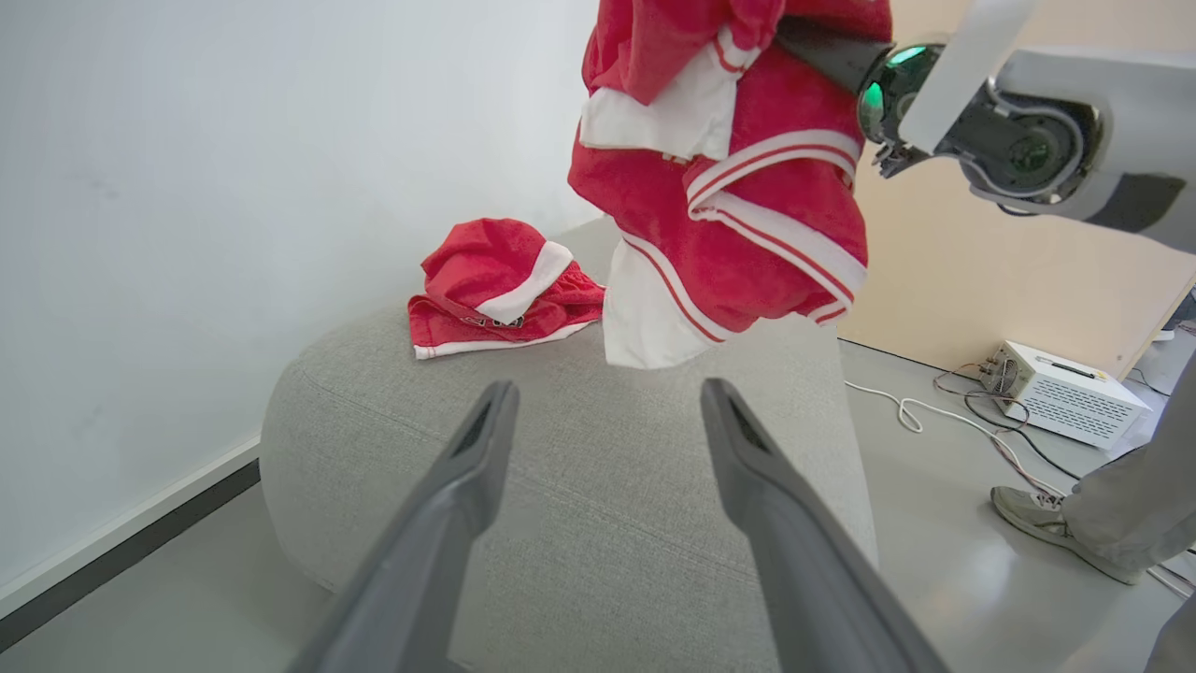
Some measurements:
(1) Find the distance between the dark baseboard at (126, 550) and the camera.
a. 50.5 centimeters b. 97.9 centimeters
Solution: a
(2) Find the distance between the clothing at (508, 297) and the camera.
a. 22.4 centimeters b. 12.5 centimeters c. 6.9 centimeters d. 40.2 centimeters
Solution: d
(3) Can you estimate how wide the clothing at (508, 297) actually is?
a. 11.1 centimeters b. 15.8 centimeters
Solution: b
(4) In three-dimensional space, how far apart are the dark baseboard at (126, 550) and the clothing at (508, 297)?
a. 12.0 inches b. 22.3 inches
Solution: b
